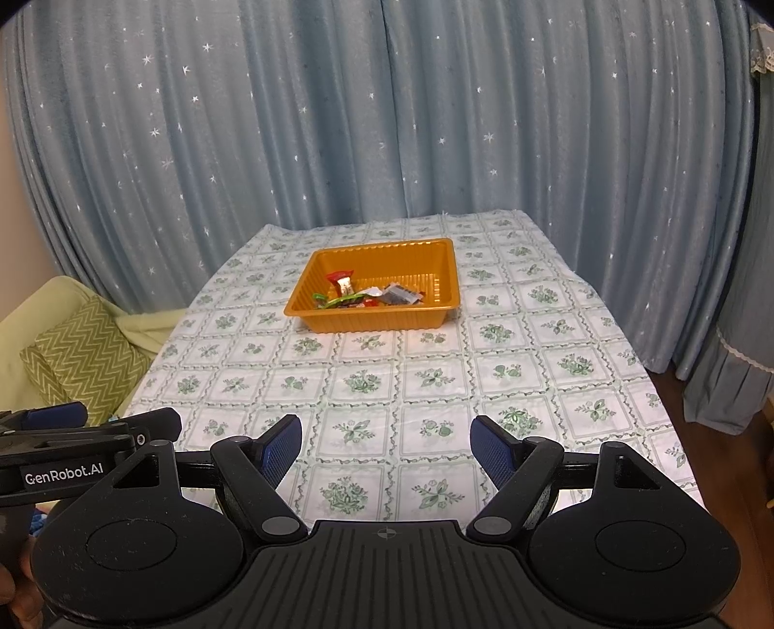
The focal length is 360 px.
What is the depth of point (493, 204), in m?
0.98
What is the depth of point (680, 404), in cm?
115.6
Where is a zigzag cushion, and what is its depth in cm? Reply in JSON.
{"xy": [87, 358], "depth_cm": 92.7}
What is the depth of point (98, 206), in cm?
101.0
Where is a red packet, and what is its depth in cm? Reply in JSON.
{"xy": [339, 279], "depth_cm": 65.3}
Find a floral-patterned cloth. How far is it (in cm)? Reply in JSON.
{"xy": [426, 381], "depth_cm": 49.1}
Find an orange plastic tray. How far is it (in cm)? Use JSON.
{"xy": [447, 270], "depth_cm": 60.8}
